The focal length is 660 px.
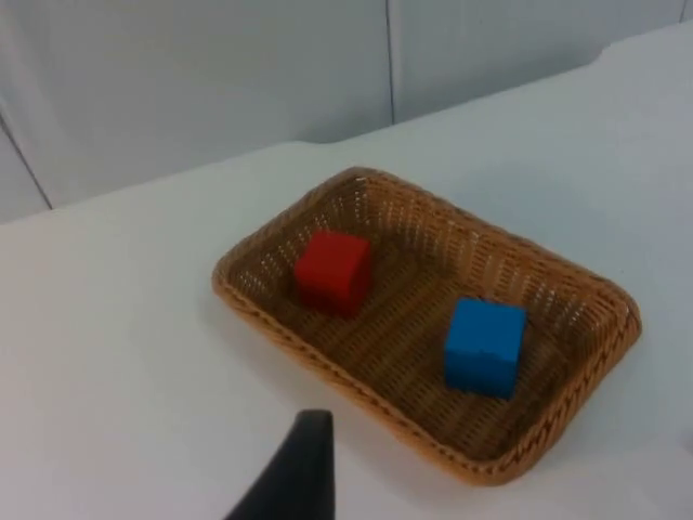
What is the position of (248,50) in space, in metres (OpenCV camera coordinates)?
(-0.103, -0.223, 0.674)

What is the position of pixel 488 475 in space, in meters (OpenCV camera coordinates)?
(0.082, 0.121, 0.399)

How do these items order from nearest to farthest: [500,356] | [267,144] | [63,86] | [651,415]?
[500,356]
[651,415]
[63,86]
[267,144]

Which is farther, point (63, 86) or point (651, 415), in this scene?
point (63, 86)

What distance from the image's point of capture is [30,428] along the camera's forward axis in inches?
20.77

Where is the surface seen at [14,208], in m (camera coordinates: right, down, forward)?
(-0.350, -0.066, 0.698)

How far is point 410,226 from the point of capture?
59.5cm

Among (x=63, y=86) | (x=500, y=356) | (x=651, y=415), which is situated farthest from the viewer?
(x=63, y=86)

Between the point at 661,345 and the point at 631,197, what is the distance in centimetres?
17.8

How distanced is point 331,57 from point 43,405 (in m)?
0.441

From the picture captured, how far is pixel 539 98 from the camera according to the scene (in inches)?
30.61

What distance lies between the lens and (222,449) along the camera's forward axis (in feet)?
1.641

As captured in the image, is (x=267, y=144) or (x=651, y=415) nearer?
(x=651, y=415)

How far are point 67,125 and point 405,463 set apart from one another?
0.460m

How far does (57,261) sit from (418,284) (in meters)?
0.356

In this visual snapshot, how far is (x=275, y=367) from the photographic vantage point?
54.7 centimetres

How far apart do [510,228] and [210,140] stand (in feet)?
1.097

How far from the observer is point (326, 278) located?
1.745ft

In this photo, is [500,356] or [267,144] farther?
[267,144]

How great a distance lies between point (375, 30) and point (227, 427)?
0.442 meters

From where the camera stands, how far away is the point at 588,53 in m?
0.842

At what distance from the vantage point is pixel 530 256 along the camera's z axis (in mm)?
523

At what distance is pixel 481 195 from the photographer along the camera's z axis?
67.0 centimetres
